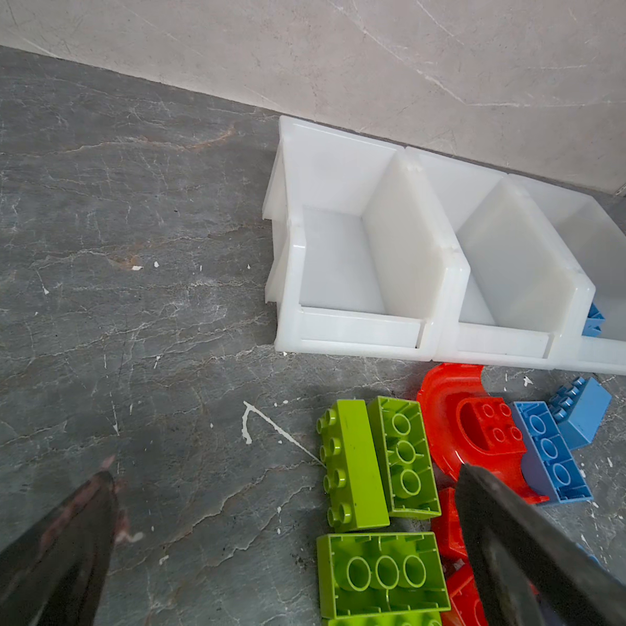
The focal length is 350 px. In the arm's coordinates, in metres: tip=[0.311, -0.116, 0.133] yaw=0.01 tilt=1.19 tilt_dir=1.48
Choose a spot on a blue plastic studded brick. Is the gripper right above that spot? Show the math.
Blue plastic studded brick: pixel (551, 472)
Where the gripper would land: (229, 560)
Offset right in the picture ≈ 0.213 m
Offset up in the picture ≈ 0.049 m
Picture right, in the arm's axes = (cos(yaw), sin(yaw)) = (cos(0.01), sin(0.01)) = (1.000, 0.010)
Picture up, in the arm's axes = (-sin(yaw), cos(yaw)) = (-0.010, 1.000)
Move = offset right * picture right + offset up * picture up = 0.213 * (1.000, 0.010) + 0.049 * (-0.010, 1.000) = (0.213, 0.051) m
Target = tip + move = (0.311, -0.116) + (0.213, 0.051) = (0.524, -0.065) m
Length of the move = sqrt(0.213^2 + 0.051^2) = 0.219 m
Lined up (within 0.02 m)? 0.219 >= 0.02, so no
